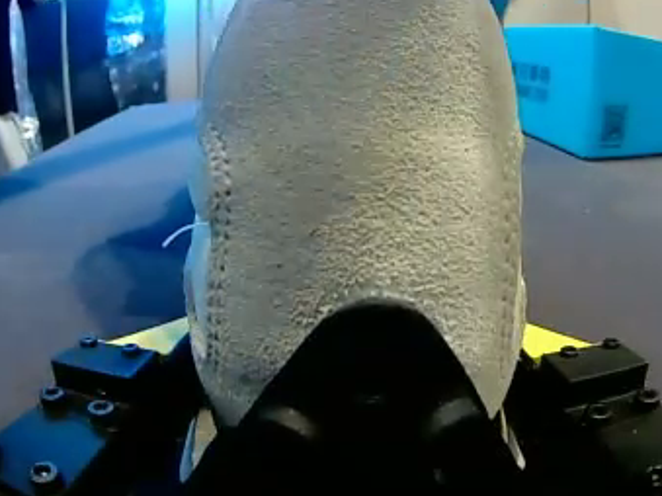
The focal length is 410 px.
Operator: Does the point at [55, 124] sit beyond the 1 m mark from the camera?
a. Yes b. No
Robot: a.
